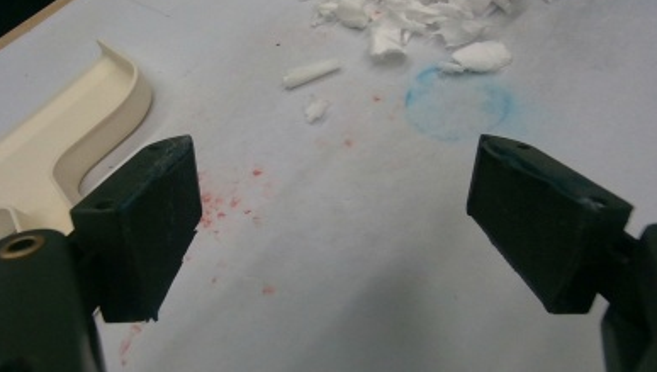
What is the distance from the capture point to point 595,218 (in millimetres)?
68

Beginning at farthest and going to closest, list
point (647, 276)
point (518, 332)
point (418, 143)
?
point (418, 143) > point (518, 332) > point (647, 276)

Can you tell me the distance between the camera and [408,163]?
0.159 m

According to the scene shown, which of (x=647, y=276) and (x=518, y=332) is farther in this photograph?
(x=518, y=332)

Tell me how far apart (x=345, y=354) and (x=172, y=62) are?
0.220 meters

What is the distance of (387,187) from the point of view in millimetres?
155

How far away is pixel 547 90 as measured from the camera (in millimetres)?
162

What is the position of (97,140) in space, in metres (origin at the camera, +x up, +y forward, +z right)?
(0.025, 0.198, -0.128)

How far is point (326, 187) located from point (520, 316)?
86 millimetres

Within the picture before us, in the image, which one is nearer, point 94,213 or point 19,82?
point 94,213

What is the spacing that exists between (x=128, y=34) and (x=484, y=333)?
1.040 feet

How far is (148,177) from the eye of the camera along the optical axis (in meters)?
0.078

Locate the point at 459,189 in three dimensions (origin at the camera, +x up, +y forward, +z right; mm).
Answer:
(-1, 147, 51)

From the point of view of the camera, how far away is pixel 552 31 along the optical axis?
0.180 meters

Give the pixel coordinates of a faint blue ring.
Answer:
[459, 104]

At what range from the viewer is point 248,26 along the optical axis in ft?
0.819

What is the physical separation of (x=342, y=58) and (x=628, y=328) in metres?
0.176

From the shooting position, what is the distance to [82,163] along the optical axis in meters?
0.198
